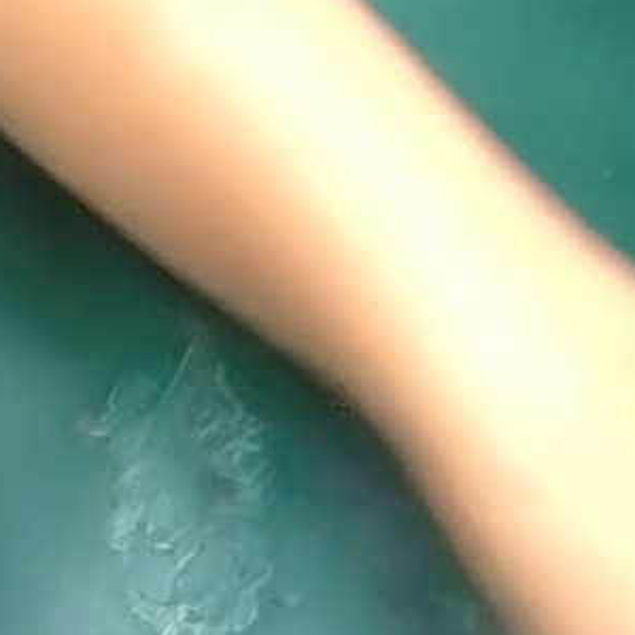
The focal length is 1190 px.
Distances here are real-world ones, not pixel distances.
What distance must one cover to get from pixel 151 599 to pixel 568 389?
0.115 m

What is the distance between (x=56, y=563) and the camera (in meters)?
0.258

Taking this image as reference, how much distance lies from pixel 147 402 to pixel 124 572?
0.139 ft

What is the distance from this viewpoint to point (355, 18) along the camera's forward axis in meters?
0.234

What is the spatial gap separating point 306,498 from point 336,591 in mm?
22

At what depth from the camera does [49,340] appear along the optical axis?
29.6cm

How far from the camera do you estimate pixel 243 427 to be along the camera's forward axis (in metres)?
0.281

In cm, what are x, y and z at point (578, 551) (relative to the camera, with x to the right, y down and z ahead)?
(3.6, 3.2, 17.1)

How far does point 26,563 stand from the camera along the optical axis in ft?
0.847

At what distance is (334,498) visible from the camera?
26.9cm

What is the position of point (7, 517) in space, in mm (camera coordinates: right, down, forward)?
(-69, 44, 266)

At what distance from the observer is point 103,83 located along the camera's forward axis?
0.255 m

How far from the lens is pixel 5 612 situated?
0.252 meters

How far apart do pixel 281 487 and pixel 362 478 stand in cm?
1.8

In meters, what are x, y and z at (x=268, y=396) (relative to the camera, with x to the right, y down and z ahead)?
(-0.012, 0.018, 0.285)

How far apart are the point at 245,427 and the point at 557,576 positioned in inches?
4.70

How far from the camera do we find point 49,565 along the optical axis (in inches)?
10.15
